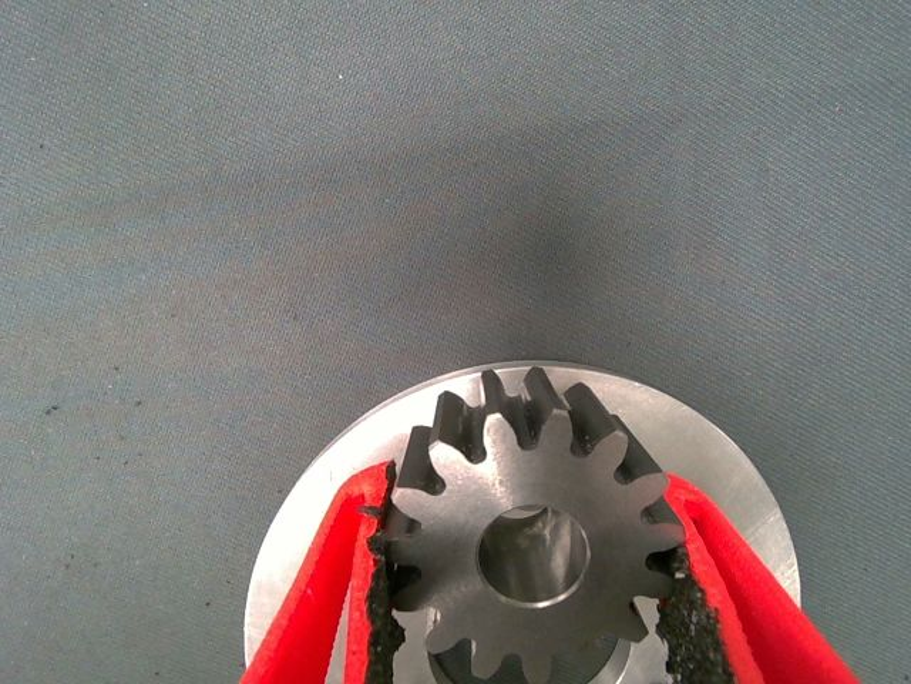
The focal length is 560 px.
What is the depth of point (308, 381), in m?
0.13
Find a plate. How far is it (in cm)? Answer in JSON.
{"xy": [703, 449], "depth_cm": 13.8}
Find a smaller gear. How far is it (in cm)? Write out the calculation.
Position in the image: (527, 549)
Edges: (394, 487), (656, 567)
Span in the image = sqrt((656 - 394)**2 + (567 - 487)**2) = 274 px
Physical span ~ 3.8 cm
Distance = focal length * physical span / span in the image = 560 * 3.8 / 274 = 7.8 cm
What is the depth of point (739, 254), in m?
0.14
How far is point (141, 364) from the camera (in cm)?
12.9
